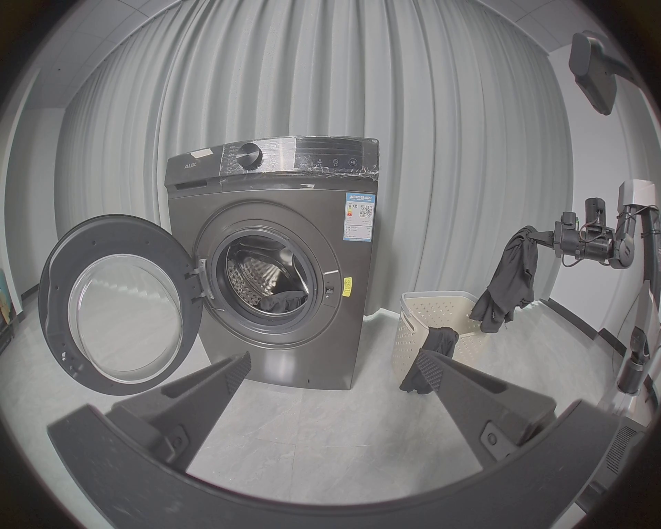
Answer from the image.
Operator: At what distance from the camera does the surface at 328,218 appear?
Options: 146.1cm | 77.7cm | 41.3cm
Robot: 41.3cm
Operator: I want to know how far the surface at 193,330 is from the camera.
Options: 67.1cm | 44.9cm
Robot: 44.9cm
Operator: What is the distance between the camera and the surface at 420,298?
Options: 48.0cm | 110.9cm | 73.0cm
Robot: 73.0cm
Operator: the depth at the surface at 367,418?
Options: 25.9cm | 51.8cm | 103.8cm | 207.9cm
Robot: 51.8cm
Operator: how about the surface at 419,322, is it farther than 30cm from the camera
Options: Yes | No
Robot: Yes
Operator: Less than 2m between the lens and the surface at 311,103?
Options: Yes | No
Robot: Yes
